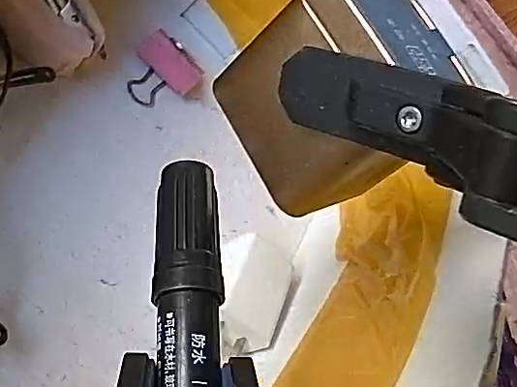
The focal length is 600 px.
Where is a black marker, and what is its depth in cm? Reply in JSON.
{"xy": [187, 338], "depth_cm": 11.9}
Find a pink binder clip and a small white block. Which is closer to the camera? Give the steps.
Pink binder clip: pixel (163, 62), depth ≈ 28.2 cm
Small white block: pixel (259, 275), depth ≈ 25.4 cm
Comparison: 25.4 < 28.2
Answer: small white block
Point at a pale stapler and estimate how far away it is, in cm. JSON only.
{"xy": [42, 18], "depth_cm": 22.8}
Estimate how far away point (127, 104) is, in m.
0.267
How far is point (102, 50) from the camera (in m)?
0.263
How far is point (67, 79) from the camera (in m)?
0.251
